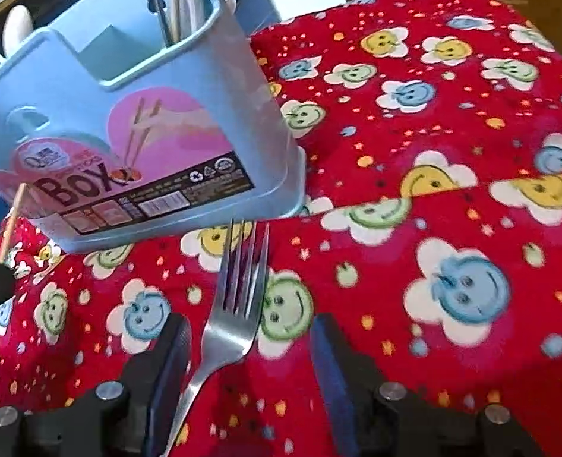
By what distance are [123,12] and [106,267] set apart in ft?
0.471

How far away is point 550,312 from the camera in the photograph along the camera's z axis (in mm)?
99

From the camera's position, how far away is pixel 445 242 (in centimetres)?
13.0

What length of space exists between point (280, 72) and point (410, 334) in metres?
0.243

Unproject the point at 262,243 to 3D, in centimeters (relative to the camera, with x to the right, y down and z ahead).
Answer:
(-0.8, 0.7, 15.9)

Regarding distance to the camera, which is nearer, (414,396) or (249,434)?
(414,396)

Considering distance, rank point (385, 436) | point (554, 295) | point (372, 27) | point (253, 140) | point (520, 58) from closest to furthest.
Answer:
point (385, 436) → point (554, 295) → point (253, 140) → point (520, 58) → point (372, 27)

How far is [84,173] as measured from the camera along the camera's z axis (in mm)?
157

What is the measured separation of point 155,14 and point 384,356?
7.24 inches

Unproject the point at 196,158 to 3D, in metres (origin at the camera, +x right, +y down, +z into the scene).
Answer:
(-0.037, -0.031, 0.156)

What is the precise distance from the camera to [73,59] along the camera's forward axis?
0.111 m

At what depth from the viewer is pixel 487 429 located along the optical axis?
0.065 m

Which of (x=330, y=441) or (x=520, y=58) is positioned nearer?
(x=330, y=441)

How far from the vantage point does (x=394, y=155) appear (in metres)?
0.184

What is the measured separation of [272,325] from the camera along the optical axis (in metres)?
0.142

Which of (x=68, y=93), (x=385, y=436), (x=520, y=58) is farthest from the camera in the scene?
(x=520, y=58)

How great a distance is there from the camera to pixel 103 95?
0.413 ft

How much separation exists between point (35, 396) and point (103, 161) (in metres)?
0.150

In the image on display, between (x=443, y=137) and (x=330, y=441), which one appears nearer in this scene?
(x=330, y=441)

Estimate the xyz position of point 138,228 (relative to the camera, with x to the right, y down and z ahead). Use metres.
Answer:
(-0.080, 0.000, 0.195)

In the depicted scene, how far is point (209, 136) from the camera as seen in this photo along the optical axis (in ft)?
0.486

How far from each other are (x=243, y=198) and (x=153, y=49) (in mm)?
94

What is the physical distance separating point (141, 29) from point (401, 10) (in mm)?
226
